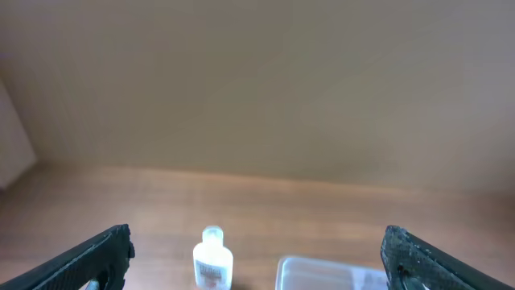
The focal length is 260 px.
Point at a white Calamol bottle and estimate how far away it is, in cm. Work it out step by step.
Position in the image: (213, 258)
Endpoints: (193, 257), (232, 257)
Size in pixels = 232 - 193 = 39 px
Real size ≈ 5.9 cm
Depth = focal length × real size / size in pixels = 260 × 5.9 / 39 = 39.3 cm
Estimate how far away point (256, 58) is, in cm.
52.6
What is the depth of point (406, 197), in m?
0.676
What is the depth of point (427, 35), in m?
0.493
